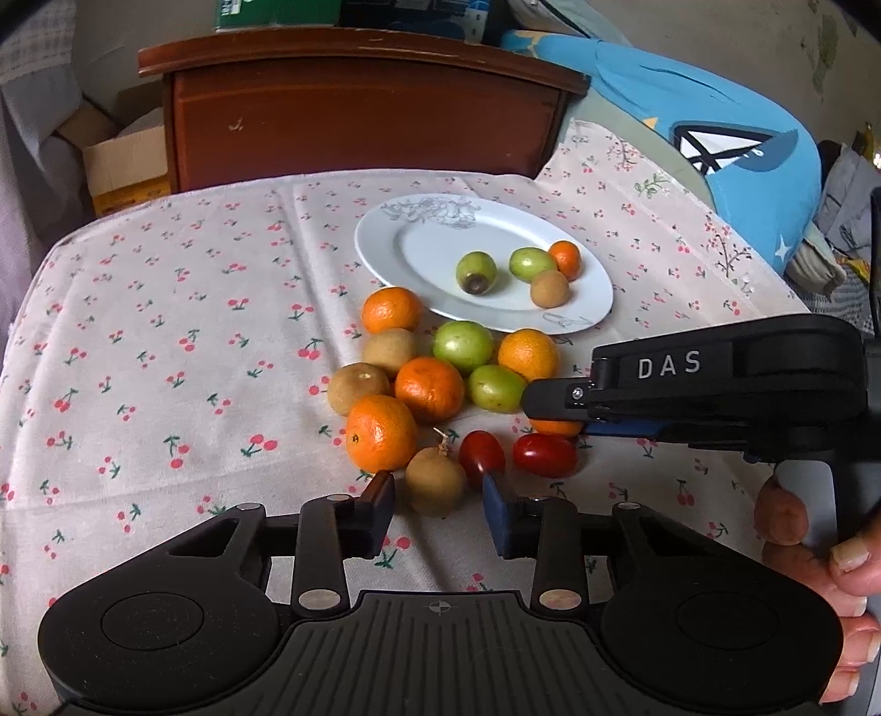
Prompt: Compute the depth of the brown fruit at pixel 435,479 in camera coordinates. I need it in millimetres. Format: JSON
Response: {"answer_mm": 147}

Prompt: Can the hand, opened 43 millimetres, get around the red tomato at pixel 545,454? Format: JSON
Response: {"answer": true}

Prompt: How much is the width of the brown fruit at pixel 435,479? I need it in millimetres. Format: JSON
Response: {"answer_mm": 26}

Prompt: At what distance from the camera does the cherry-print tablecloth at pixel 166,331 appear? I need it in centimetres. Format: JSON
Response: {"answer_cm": 20.8}

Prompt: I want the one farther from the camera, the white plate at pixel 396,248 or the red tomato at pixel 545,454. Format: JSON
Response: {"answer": "white plate"}

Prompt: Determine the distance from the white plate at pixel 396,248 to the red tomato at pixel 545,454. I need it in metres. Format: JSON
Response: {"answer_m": 0.192}

